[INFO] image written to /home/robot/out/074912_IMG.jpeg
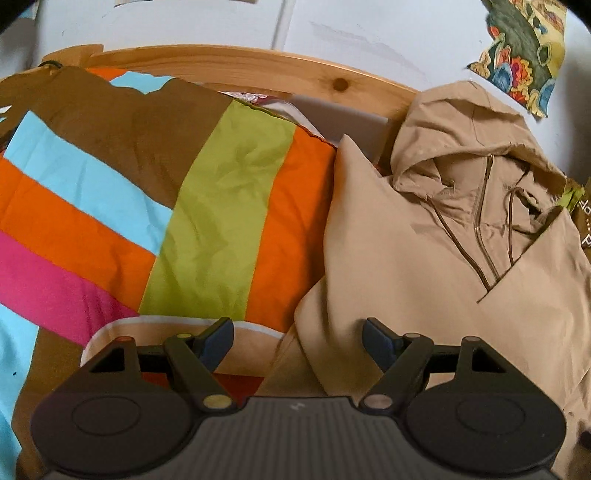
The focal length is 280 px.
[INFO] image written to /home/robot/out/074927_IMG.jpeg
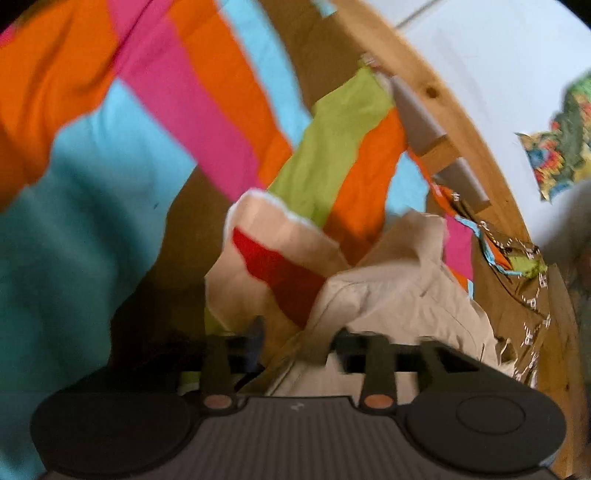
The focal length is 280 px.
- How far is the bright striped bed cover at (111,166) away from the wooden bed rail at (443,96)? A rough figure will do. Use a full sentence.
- The Euclidean distance from the bright striped bed cover at (111,166) to the wooden bed rail at (443,96) measures 45 centimeters.
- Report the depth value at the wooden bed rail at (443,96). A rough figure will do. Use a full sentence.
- Measured from the camera, the wooden bed rail at (443,96) is 33 centimeters away.
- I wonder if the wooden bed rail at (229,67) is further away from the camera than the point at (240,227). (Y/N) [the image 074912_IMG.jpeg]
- Y
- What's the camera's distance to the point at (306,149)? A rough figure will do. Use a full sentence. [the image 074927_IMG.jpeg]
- The camera is separated from the point at (306,149) by 21 centimeters.
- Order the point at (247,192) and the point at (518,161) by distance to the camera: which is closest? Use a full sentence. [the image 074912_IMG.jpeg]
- Of the point at (518,161) and the point at (247,192), the one nearer the lens is the point at (247,192).
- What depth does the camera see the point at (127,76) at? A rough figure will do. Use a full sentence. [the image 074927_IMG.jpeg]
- Judging by eye, the point at (127,76) is 8 centimeters from the camera.
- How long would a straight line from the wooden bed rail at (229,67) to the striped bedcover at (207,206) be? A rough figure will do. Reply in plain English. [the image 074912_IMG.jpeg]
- Straight-line distance, the wooden bed rail at (229,67) to the striped bedcover at (207,206): 24 centimeters.
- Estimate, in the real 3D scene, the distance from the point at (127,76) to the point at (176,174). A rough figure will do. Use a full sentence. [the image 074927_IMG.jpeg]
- The distance from the point at (127,76) to the point at (176,174) is 5 centimeters.
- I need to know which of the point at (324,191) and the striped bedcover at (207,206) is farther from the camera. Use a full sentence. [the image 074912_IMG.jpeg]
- As for the point at (324,191) and the striped bedcover at (207,206), the farther away is the point at (324,191).
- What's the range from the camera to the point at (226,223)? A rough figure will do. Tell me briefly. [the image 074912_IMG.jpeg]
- The point at (226,223) sits 22 centimeters from the camera.
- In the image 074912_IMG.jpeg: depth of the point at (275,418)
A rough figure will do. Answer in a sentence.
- The camera's distance to the point at (275,418) comes out to 5 centimeters.
